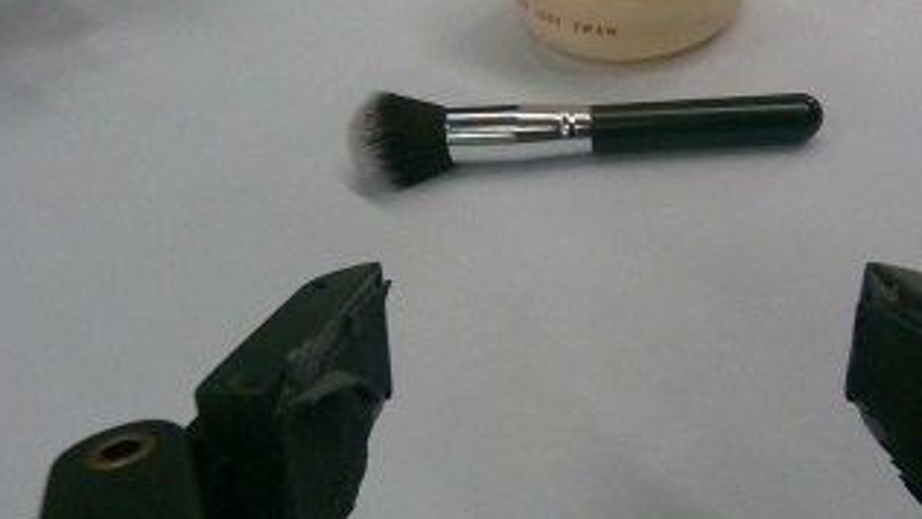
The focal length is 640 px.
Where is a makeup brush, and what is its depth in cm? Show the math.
Position in the image: (415, 135)
Opposite edges: (351, 139), (803, 139)
Apparent size = 803 - 351 = 452 px
True size ≈ 15.7 cm
Depth = focal length · true size / apparent size = 640 · 15.7 / 452 = 22.2 cm
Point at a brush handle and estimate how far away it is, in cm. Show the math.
Position in the image: (739, 121)
Opposite edges: (592, 130), (822, 117)
Apparent size = √((822 - 592)² + (130 - 117)²) = 230 px
True size ≈ 7.8 cm
Depth = focal length · true size / apparent size = 640 · 7.8 / 230 = 21.7 cm
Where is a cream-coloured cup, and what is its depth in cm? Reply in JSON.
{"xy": [605, 21], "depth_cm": 24.4}
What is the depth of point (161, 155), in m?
0.265
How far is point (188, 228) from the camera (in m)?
0.233
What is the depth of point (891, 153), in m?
0.216
